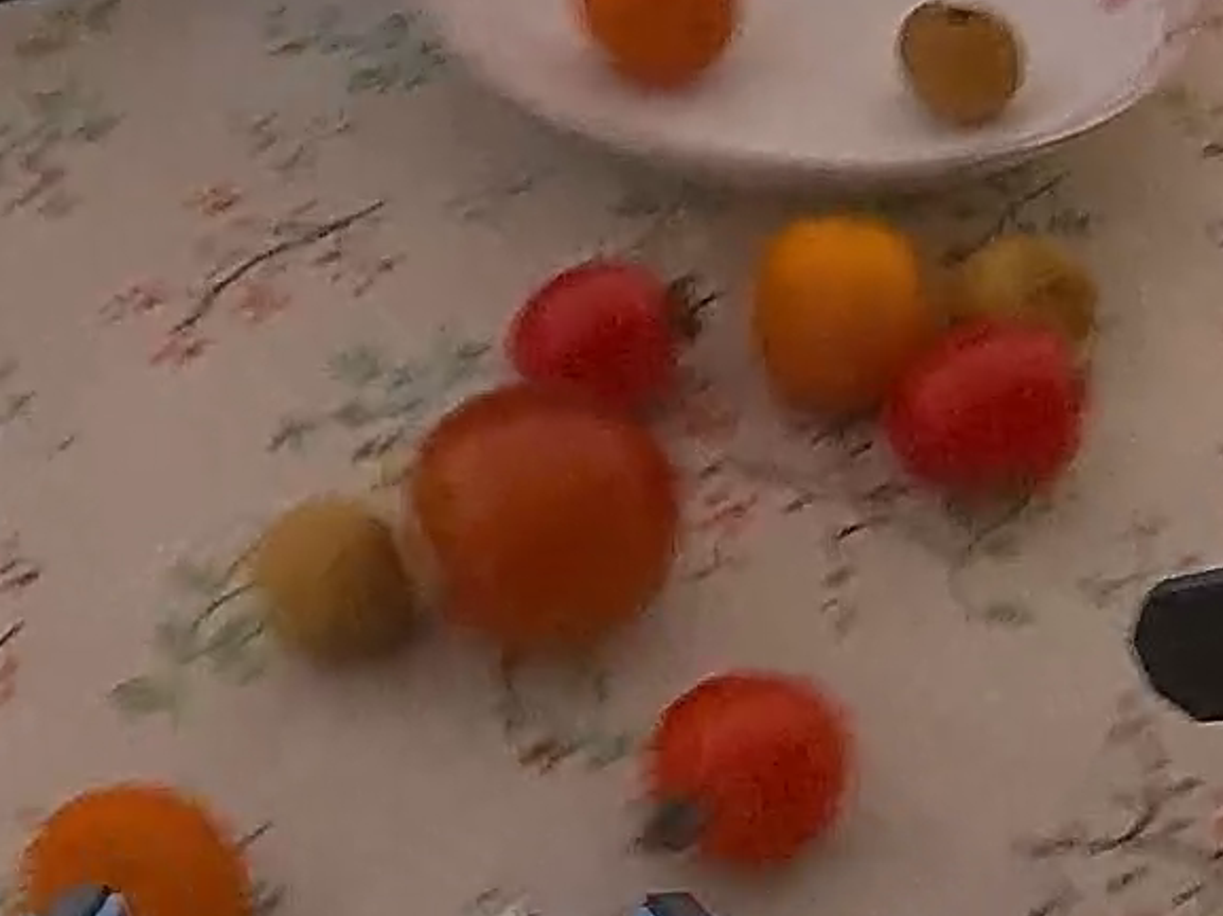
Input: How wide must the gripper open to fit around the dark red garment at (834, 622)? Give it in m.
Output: This image doesn't seem to have a dark red garment in it.
